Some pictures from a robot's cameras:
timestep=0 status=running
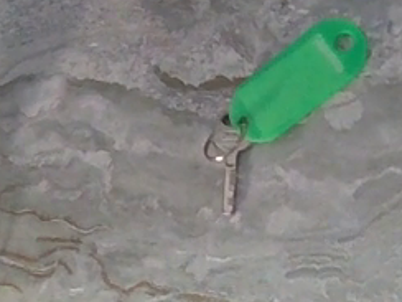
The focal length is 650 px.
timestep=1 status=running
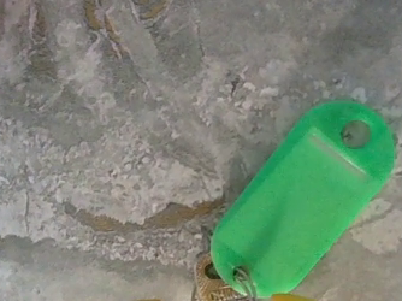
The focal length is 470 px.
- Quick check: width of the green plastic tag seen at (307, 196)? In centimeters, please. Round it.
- 2 cm
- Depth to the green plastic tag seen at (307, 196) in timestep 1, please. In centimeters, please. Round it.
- 10 cm
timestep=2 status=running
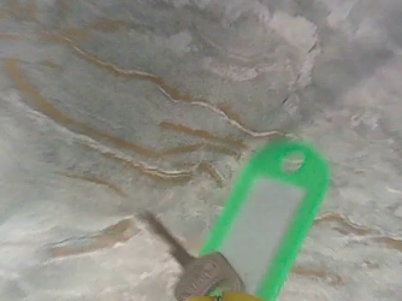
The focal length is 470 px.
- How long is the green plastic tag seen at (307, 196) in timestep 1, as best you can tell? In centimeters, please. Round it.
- 5 cm
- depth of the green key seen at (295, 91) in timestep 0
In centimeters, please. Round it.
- 20 cm
